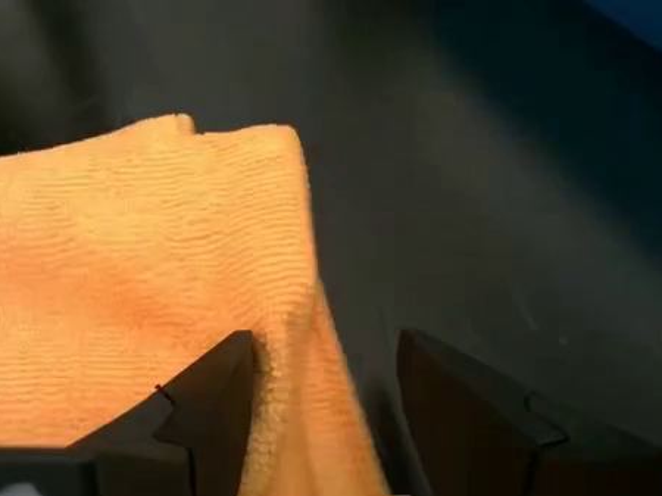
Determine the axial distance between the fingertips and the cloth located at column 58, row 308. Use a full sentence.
The cloth located at column 58, row 308 lies ahead of the gripper tips, along the gripper axis, by 0.9 inches.
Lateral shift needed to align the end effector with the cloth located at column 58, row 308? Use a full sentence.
The off-center distance of the cloth located at column 58, row 308 from the gripper centerline is 2.8 inches left.
